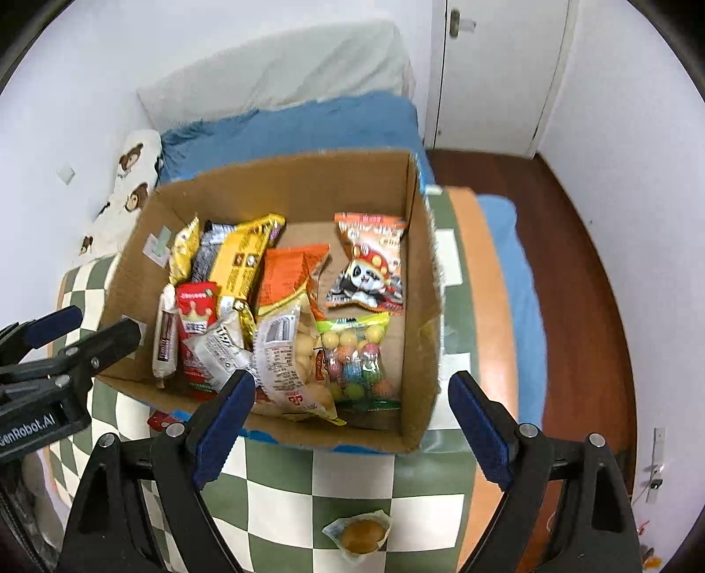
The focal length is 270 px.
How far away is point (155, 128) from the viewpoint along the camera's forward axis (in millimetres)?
1083

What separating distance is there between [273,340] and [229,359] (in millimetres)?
58

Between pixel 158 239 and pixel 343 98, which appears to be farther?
pixel 343 98

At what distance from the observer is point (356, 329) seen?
24.4 cm

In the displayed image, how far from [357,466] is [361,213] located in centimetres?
26.3

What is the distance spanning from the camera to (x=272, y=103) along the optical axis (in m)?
1.12

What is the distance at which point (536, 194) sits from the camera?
1321mm

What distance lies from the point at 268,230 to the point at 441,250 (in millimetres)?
194

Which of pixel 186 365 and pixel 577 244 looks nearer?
pixel 186 365

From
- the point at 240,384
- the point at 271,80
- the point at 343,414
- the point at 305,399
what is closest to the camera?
the point at 240,384

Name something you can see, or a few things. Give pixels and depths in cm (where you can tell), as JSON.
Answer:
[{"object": "gumball bag", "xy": [357, 357], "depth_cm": 22.9}, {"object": "jelly cup", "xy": [359, 533]}, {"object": "panda packet", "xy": [370, 269], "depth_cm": 25.7}]

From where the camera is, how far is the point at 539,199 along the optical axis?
1.30m

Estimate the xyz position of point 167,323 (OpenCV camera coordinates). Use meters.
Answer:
(-0.198, 0.027, 0.245)

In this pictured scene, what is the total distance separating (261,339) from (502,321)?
0.22 meters

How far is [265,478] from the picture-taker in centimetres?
22.1

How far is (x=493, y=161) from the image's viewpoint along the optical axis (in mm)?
1456

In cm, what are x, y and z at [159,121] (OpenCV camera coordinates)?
(-113.8, -105.6, 104.9)

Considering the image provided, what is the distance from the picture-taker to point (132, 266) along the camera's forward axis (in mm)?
245
